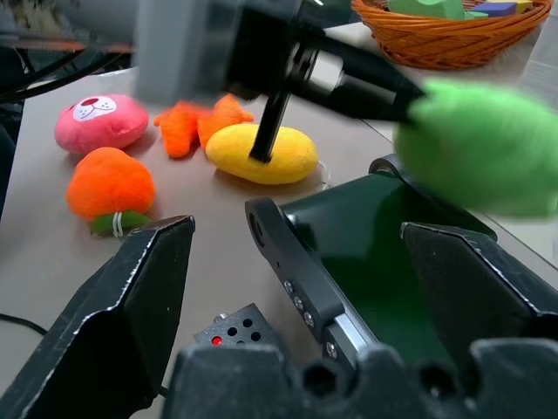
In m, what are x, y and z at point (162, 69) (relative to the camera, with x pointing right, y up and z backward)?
(-0.038, 0.047, -0.116)

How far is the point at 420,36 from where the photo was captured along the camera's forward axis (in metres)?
0.455

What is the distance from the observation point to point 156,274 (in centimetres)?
7.0

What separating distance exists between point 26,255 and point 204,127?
0.200m

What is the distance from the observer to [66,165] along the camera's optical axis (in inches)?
14.59

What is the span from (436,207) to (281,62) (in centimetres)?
13.1

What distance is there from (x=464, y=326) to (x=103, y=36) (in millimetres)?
166

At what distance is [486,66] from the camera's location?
0.521 meters

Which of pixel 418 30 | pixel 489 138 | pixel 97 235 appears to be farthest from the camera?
pixel 418 30

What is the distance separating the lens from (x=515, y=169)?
0.510ft

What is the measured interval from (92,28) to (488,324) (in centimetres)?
17.3

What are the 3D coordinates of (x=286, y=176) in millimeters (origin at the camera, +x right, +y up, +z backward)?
(11, 29, -312)

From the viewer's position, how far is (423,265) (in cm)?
9.1

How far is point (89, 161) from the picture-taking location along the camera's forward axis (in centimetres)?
29.2

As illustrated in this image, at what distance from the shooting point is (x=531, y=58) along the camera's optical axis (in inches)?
11.93

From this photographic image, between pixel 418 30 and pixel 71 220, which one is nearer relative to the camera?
pixel 71 220

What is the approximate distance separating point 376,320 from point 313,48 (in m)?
0.128

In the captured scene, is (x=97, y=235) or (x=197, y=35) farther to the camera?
(x=97, y=235)

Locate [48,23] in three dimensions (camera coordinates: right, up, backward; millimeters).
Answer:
(-100, 82, -151)

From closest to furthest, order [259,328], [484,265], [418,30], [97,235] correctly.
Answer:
[484,265] → [259,328] → [97,235] → [418,30]

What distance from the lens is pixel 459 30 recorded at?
0.432 meters

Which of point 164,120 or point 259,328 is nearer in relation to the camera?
point 259,328
